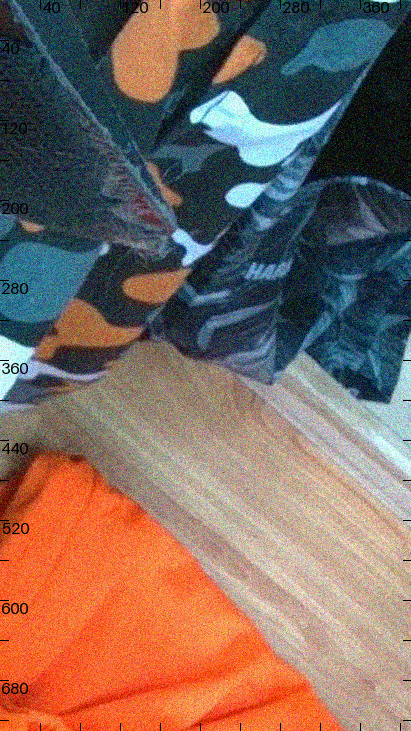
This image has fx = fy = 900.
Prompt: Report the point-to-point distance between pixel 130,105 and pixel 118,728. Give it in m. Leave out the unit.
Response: 0.375

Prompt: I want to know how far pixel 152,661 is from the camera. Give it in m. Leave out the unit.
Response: 0.489

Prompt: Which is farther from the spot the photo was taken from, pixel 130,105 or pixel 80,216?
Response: pixel 130,105

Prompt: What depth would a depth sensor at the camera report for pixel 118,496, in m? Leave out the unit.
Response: 0.487

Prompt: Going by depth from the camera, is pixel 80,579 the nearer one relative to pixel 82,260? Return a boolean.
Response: false

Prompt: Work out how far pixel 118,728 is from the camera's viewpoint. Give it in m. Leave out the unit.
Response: 0.469

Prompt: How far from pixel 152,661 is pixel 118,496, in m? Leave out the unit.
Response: 0.096

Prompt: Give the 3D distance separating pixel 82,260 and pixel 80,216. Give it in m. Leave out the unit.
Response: 0.074

